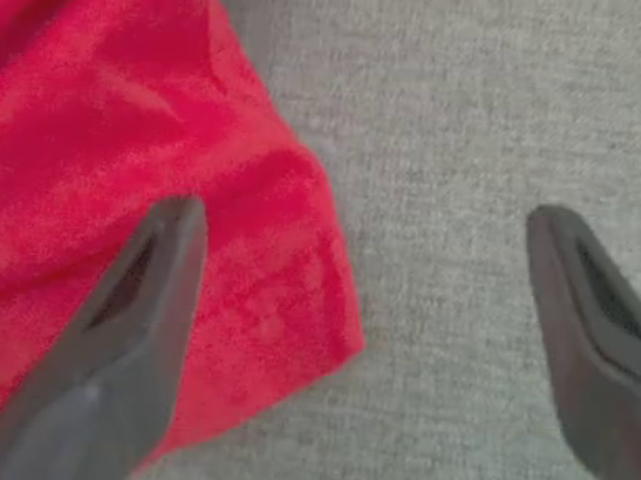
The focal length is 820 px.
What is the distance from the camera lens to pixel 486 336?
0.458ft

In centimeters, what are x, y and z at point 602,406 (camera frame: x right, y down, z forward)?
(2.8, 1.6, 8.2)

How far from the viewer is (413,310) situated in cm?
14.2

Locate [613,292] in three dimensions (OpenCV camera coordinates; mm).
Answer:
(32, 6, 89)

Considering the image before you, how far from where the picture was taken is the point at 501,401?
138 millimetres

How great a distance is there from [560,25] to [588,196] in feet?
0.108

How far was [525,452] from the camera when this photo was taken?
0.446 feet

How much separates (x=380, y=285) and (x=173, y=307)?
0.061 metres

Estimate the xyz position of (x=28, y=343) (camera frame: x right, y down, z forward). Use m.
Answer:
(-0.042, 0.015, 0.121)

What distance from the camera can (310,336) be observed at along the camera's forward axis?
0.439 feet

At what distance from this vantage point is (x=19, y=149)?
113 mm

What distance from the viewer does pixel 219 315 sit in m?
0.128

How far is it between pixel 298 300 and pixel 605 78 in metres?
0.069

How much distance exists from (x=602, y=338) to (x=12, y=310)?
8.1 cm

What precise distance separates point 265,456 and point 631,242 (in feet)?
0.234

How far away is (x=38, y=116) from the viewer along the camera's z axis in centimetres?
11.2

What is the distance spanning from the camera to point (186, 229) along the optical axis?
0.095 meters
